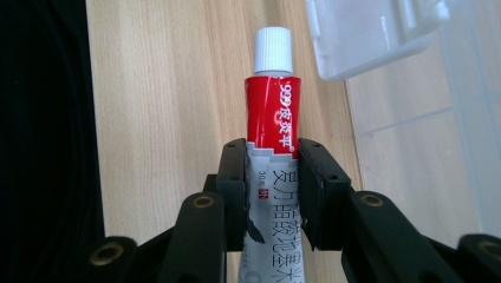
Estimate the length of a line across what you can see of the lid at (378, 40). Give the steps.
Physical size ~ 5.2 cm
Edges: (313, 40), (430, 40)
Size in pixels = 430 - 313 = 117 px
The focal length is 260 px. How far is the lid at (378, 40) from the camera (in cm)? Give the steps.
Distance from the camera = focal length * physical size / size in pixels = 260 * 5.2 / 117 = 11.6 cm
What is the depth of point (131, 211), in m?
0.168
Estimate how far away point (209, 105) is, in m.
0.179
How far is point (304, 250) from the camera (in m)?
0.175
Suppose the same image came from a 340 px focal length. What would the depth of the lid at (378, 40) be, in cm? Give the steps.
Distance from the camera = focal length * physical size / size in pixels = 340 * 5.2 / 117 = 15.1 cm
